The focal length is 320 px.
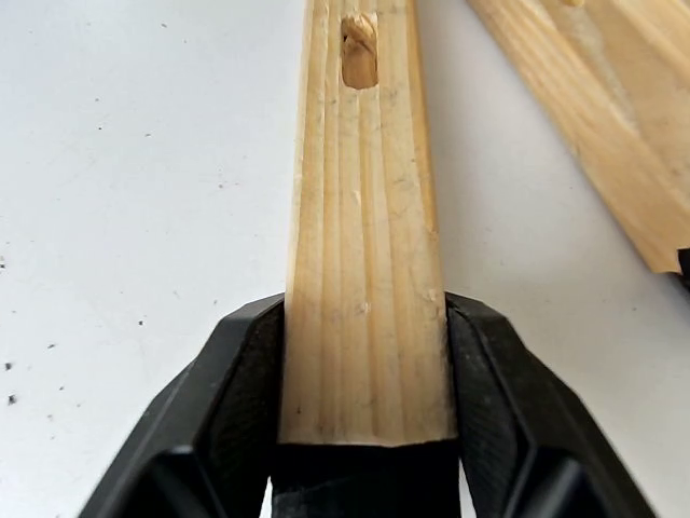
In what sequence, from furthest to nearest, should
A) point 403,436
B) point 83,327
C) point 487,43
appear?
1. point 487,43
2. point 83,327
3. point 403,436

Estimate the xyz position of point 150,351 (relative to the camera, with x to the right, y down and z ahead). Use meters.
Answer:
(-0.065, 0.023, 0.104)

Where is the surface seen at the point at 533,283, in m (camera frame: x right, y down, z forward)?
(0.062, 0.001, 0.114)

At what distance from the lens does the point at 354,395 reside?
0.07 m

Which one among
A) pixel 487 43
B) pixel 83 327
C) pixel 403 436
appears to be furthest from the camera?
pixel 487 43

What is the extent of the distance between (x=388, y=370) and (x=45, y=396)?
0.344 ft

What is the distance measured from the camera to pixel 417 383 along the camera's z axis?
0.243 feet

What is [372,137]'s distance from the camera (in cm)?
9.9

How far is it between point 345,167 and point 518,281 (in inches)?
2.78

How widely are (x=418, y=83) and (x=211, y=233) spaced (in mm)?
87

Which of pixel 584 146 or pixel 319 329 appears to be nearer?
pixel 319 329

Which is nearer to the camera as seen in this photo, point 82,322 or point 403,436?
point 403,436

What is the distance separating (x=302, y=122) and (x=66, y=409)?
11.3 centimetres

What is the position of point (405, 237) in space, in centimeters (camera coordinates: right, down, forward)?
(1.4, -1.1, 8.7)

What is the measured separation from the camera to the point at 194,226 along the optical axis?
0.12m

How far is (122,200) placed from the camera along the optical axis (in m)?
0.12

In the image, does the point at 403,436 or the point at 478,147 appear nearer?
the point at 403,436

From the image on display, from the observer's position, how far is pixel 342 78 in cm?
10.9

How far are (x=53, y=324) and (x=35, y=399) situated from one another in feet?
0.08

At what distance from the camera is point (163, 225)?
11.8 centimetres

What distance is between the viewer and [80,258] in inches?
4.44

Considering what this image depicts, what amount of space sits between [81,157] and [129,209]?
0.109ft

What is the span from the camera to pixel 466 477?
0.07 metres
